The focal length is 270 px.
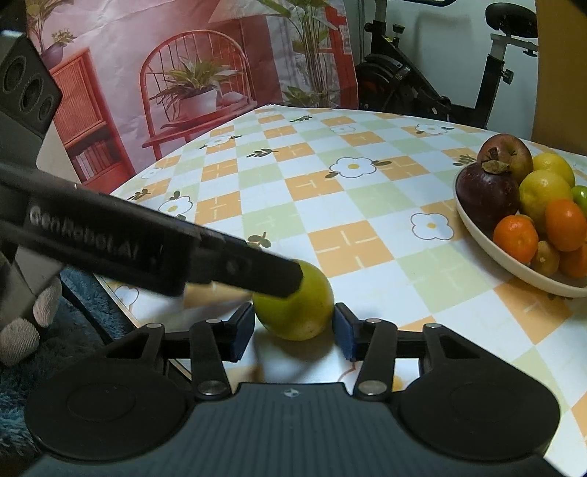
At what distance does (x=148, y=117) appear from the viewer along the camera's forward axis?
0.80m

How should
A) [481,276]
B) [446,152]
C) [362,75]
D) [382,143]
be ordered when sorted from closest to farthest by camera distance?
[481,276] → [446,152] → [382,143] → [362,75]

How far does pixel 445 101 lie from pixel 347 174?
0.75 m

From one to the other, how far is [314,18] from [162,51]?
2.062ft

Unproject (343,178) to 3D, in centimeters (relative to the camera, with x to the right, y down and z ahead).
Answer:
(5.9, -7.2, 30.4)

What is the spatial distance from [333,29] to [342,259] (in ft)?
3.88

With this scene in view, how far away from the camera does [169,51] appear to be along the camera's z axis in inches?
27.75

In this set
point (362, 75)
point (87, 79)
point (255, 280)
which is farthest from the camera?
point (362, 75)

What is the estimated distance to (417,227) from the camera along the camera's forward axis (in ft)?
0.73

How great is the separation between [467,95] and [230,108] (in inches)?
43.03

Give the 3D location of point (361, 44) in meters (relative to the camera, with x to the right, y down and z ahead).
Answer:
(0.404, -1.133, 1.244)

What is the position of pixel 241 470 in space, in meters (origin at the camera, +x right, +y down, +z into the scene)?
(-0.008, 0.038, 0.033)

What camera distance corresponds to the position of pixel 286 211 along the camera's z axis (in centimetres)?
27.2

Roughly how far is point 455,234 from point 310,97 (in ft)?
3.47

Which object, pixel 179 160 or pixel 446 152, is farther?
pixel 179 160

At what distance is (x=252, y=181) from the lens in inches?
13.21

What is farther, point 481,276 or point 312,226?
point 312,226

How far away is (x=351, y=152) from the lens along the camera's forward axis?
1.167 feet

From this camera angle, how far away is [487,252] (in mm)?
163

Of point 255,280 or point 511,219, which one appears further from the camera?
point 511,219

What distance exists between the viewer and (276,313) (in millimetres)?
128

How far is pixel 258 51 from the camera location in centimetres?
86.1

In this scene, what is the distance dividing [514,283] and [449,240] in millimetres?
69
